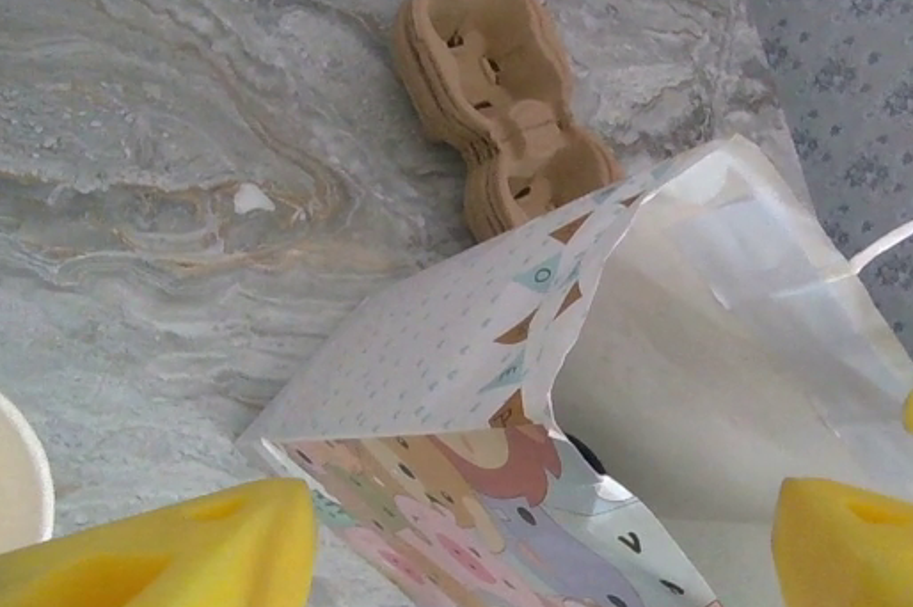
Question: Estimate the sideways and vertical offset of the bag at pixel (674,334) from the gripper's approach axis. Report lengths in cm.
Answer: The alignment correction needed for the bag at pixel (674,334) in the gripper frame is 5.6 centimeters right and 8.7 centimeters down.

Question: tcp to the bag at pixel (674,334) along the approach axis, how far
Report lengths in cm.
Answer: The approach-axis offset between the TCP and the bag is 18.6 centimeters.

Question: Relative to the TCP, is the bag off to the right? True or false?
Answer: true

